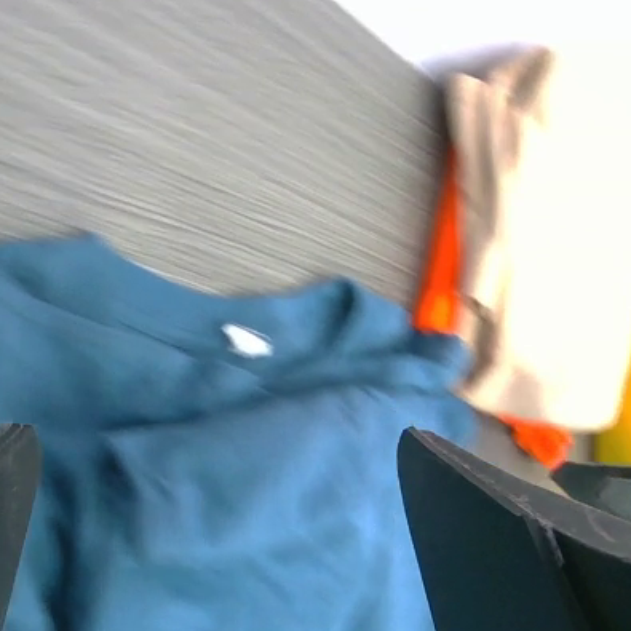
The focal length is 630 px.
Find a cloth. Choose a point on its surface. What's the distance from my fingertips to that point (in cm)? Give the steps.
Where the fingertips would meet: pixel (217, 439), depth: about 14.9 cm
Cloth: pixel (555, 222), depth: about 43.4 cm
Forward = object depth - fingertip depth = 43.4 - 14.9 = 28.5 cm
Right of the fingertips: about 22.9 cm
Down from the fingertips: about -11.6 cm
Straight-line distance = sqrt(forward^2 + right^2 + down^2) = sqrt(28.5^2 + 22.9^2 + (-11.6)^2) = 38.4 cm
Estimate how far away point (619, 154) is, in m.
0.50
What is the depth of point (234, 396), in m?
0.28
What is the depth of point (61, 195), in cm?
25.3
